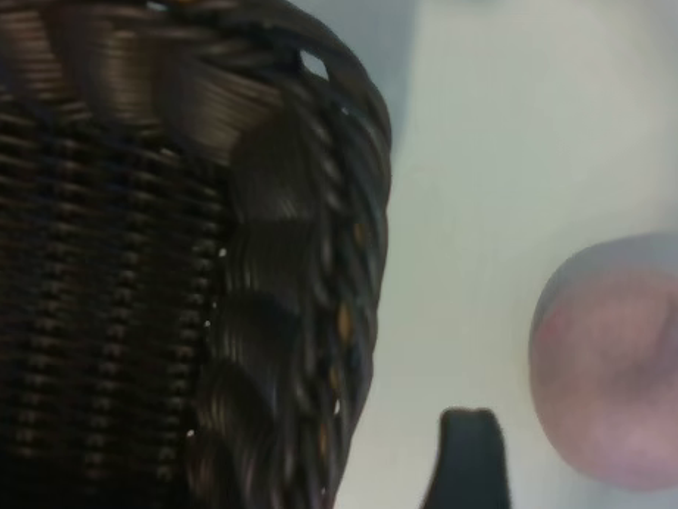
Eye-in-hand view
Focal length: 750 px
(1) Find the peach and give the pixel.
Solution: (x=650, y=362)
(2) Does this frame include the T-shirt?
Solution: no
